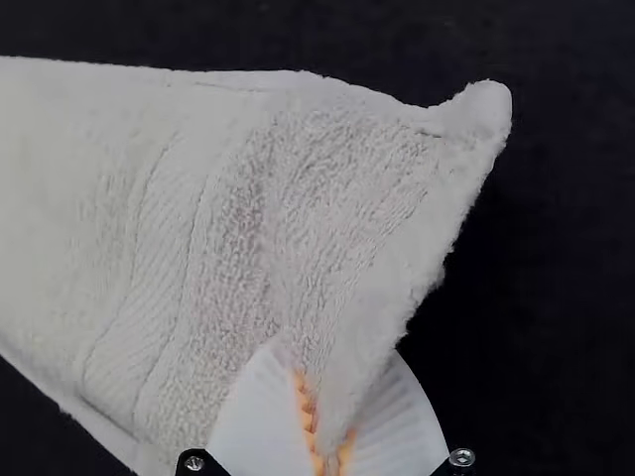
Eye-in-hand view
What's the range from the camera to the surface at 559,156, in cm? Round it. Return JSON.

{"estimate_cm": 12}

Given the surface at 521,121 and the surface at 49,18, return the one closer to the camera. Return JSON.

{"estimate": "surface at 521,121"}

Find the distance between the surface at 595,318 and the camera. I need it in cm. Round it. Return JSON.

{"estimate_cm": 11}

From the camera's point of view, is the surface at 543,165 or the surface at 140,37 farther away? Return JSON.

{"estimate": "surface at 140,37"}

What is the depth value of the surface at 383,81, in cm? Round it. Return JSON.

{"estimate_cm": 14}

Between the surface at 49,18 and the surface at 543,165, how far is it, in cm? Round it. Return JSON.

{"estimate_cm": 23}

